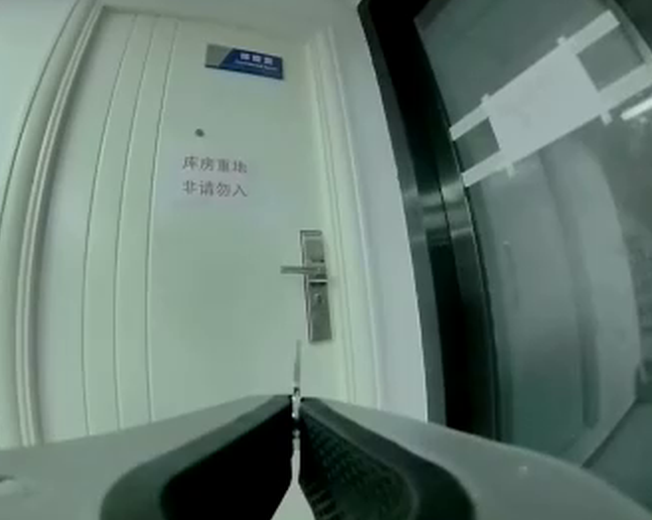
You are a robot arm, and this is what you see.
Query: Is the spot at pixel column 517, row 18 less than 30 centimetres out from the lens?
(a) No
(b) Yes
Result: (a) No
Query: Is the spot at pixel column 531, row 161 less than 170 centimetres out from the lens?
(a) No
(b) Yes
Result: (b) Yes
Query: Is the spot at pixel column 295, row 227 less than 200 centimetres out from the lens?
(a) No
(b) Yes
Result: (b) Yes
